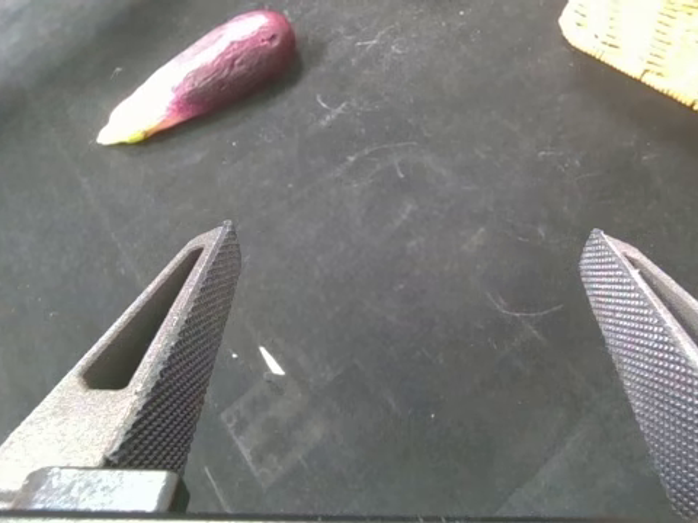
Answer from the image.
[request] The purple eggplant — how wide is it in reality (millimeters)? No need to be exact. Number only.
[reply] 42
